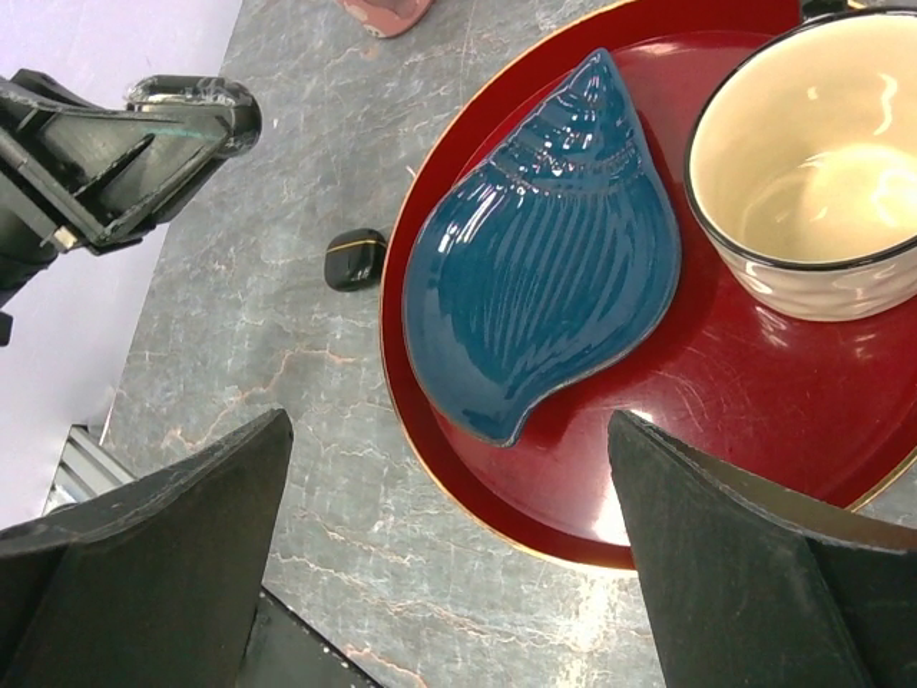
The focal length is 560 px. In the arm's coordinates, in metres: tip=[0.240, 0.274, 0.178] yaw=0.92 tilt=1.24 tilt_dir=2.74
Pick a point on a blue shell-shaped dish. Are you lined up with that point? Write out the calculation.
Blue shell-shaped dish: pixel (546, 261)
Spot straight below the gripper: (643, 463)
Error right in the image ~ -0.031 m
Error up in the image ~ 0.107 m
Image right, in the arm's axes = (cos(yaw), sin(yaw)) = (cos(0.92), sin(0.92)) = (0.606, 0.796)
Image up, in the arm's axes = (-sin(yaw), cos(yaw)) = (-0.796, 0.606)
Move = error right * image right + error up * image up = -0.031 * (0.606, 0.796) + 0.107 * (-0.796, 0.606) = (-0.104, 0.040) m
New position = tip + move = (0.240, 0.274) + (-0.104, 0.040) = (0.136, 0.314) m
Distance to move = sqrt((-0.104)**2 + 0.040**2) = 0.111 m
Lined up (within 0.02 m)? 0.111 >= 0.02, so no
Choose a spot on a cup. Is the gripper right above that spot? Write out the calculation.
Cup: pixel (800, 175)
Spot straight below the gripper: (643, 463)
Error right in the image ~ 0.090 m
Error up in the image ~ 0.118 m
Image right, in the arm's axes = (cos(yaw), sin(yaw)) = (cos(0.92), sin(0.92)) = (0.606, 0.796)
Image up, in the arm's axes = (-sin(yaw), cos(yaw)) = (-0.796, 0.606)
Move = error right * image right + error up * image up = 0.090 * (0.606, 0.796) + 0.118 * (-0.796, 0.606) = (-0.039, 0.143) m
New position = tip + move = (0.240, 0.274) + (-0.039, 0.143) = (0.201, 0.417) m
Distance to move = sqrt((-0.039)**2 + 0.143**2) = 0.148 m
Lined up (within 0.02 m)? 0.148 >= 0.02, so no
